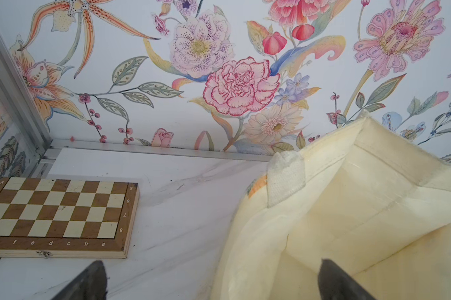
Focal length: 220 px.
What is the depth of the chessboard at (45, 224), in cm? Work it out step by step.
True span ≈ 12.9 cm
Edges: (45, 256), (46, 179)
Apparent span = √((46 - 45)² + (256 - 179)²) = 77 px
Distance = focal length · true span / apparent span = 220 · 12.9 / 77 = 36.9 cm
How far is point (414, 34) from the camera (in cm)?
40.9
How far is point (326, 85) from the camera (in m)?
0.472
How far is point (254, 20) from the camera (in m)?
0.379
